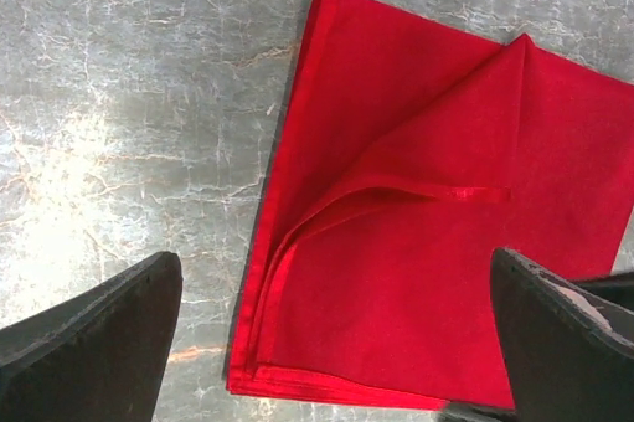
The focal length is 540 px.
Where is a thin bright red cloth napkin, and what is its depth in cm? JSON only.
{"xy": [464, 148], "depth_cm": 32.2}
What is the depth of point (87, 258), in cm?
27.0
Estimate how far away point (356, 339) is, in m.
0.324
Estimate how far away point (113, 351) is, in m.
0.105
